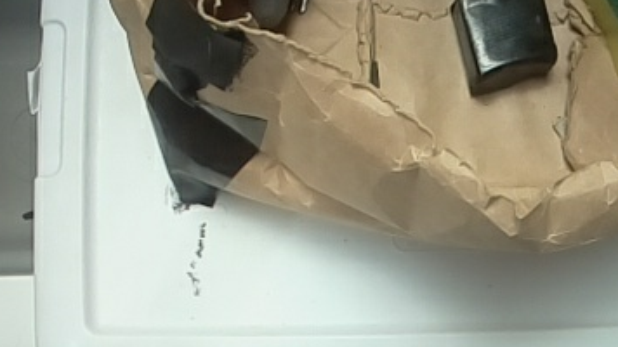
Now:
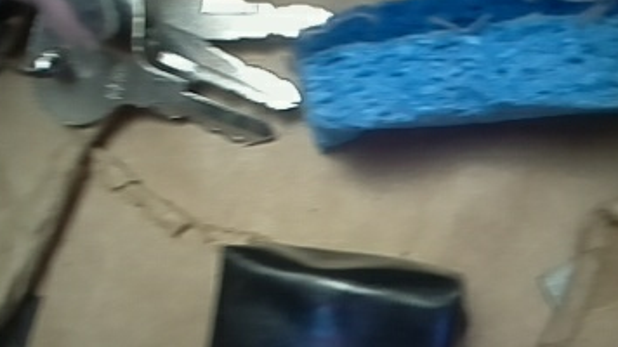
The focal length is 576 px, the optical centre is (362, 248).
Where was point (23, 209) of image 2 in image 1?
[354, 32]
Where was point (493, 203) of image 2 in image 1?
out of view
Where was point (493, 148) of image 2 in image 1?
out of view
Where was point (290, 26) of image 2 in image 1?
out of view
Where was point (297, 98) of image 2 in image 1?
out of view
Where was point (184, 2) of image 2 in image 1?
out of view
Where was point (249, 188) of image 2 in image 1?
out of view
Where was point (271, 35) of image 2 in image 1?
out of view
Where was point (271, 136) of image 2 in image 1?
out of view
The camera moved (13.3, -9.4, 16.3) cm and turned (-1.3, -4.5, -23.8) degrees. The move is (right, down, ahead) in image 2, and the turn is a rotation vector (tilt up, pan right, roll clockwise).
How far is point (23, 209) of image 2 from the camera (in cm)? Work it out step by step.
In image 1: (354, 32)
Lens distortion: too large to triangulate
Estimated depth: about 11.7 cm
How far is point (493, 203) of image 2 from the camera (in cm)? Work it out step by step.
In image 1: out of view, so can't triangulate
Estimated depth: about 11.3 cm
